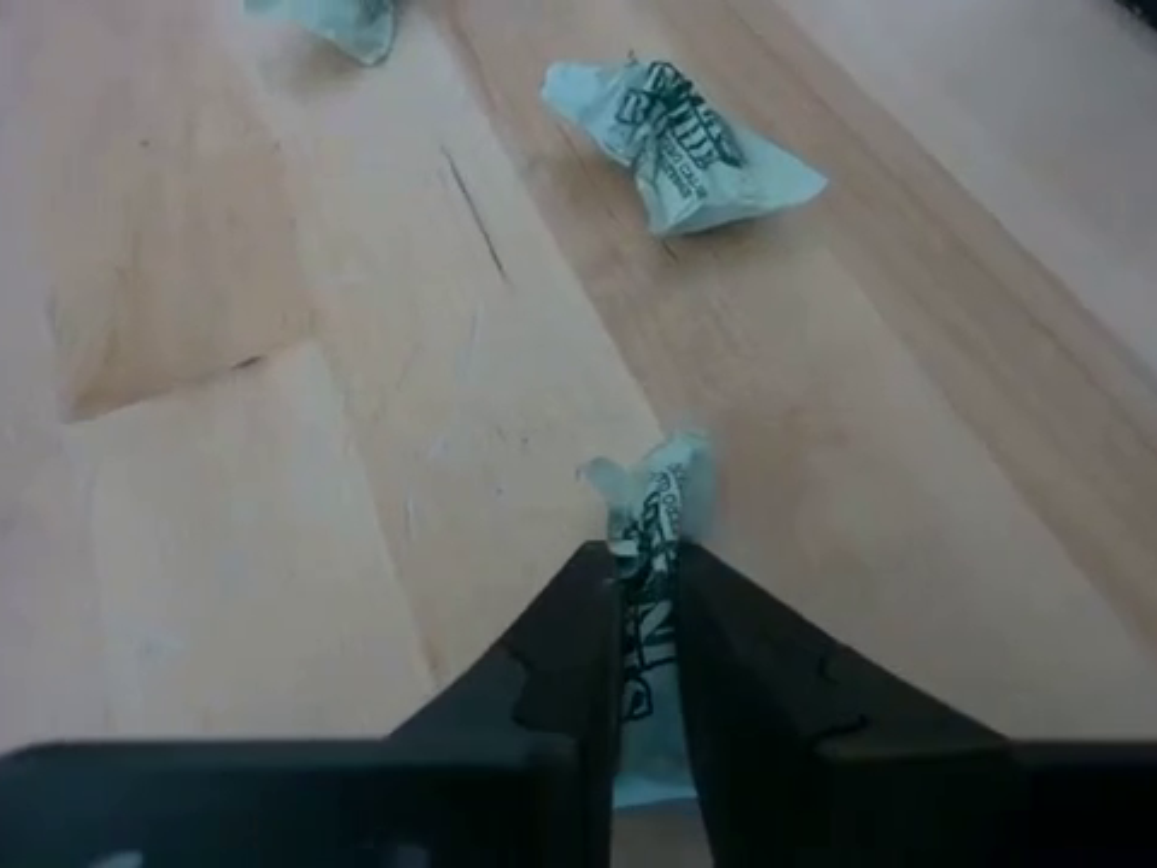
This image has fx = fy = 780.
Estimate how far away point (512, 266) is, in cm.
14.2
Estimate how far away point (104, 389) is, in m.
0.132
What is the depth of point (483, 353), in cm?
13.3
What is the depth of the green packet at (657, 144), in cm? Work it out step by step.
Physical size ≈ 4.6 cm
Edges: (553, 68), (753, 215)
Size in pixels = √((753 - 553)² + (215 - 68)²) = 248 px
Distance from the camera = focal length × physical size / size in pixels = 780 × 4.6 / 248 = 14.5 cm
